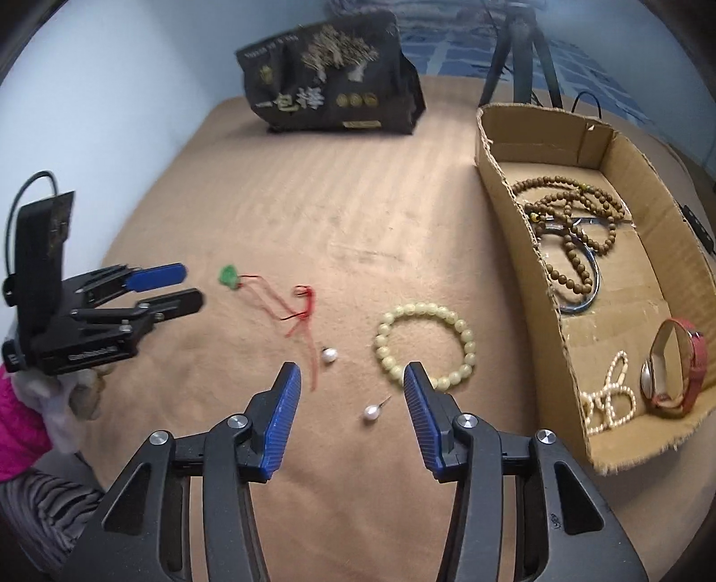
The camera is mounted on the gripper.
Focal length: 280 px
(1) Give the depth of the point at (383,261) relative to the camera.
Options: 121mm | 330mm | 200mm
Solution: 200mm
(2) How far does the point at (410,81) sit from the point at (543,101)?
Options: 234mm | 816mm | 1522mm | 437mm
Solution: 234mm
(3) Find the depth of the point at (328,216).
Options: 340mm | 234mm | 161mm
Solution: 234mm
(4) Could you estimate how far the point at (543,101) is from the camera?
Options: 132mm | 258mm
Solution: 258mm
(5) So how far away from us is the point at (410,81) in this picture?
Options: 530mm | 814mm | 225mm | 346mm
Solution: 225mm
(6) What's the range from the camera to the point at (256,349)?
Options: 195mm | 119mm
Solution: 195mm
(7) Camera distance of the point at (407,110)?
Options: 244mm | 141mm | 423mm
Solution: 244mm
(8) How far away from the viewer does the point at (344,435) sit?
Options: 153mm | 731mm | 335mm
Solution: 153mm
